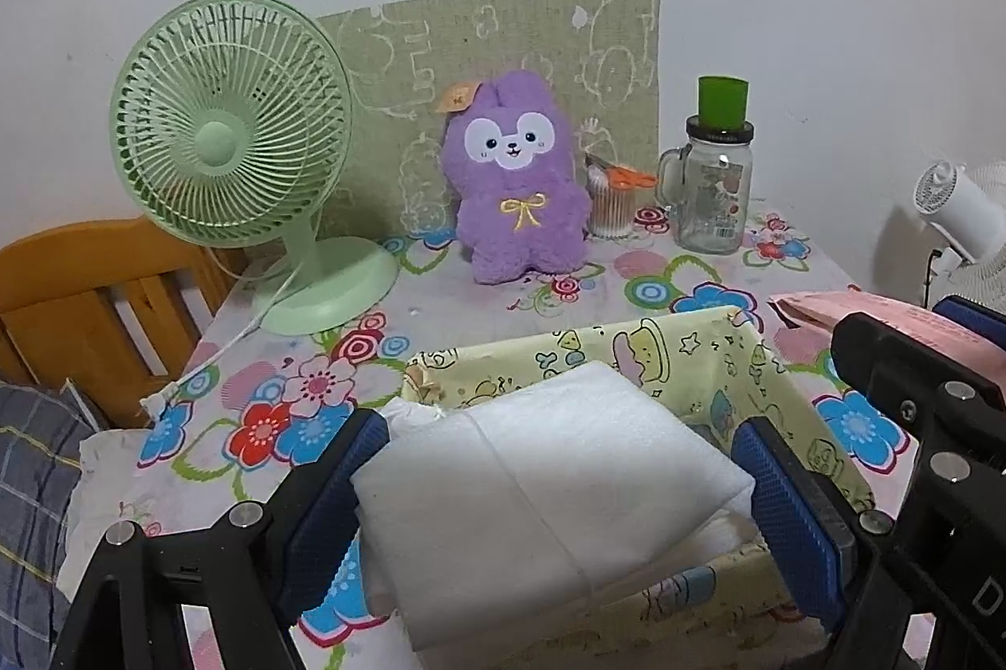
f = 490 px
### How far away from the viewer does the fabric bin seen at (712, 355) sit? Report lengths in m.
0.289 m or so.

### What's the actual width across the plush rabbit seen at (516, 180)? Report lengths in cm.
Maybe 12.7 cm.

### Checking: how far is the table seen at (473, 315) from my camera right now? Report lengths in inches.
About 17.7 in from the camera.

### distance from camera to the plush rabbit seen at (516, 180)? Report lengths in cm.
The depth is 46.0 cm.

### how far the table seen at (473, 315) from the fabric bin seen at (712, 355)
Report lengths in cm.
My estimate is 23.6 cm.

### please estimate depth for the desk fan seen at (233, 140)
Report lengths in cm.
Close to 28.9 cm.

